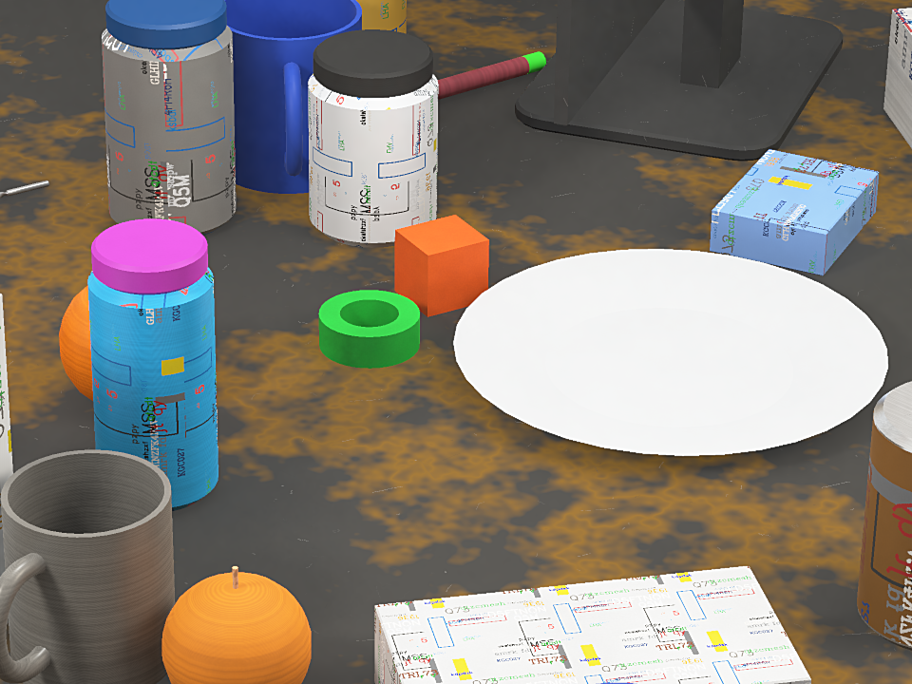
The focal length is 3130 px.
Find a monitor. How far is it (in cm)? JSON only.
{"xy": [679, 75], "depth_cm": 200.2}
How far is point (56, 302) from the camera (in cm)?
173.6
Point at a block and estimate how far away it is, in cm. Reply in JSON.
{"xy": [441, 264], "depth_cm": 171.6}
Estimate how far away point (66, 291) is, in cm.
174.8
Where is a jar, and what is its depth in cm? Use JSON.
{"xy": [169, 111], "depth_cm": 176.1}
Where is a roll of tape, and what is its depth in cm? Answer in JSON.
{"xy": [369, 329], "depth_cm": 167.3}
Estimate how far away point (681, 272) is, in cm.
175.2
